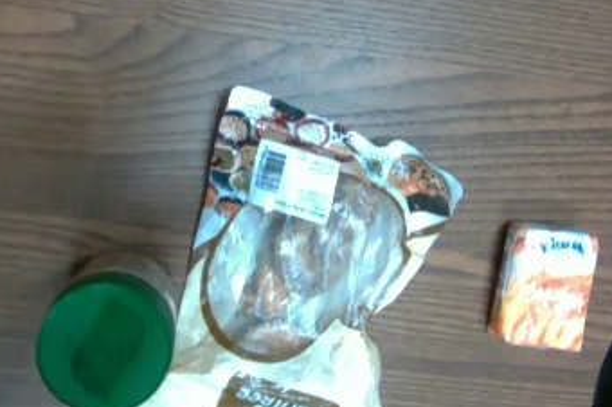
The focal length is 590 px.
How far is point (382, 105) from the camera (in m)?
0.375
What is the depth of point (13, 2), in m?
0.349
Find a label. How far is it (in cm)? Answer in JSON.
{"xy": [297, 175], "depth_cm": 33.9}
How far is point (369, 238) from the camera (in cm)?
35.1
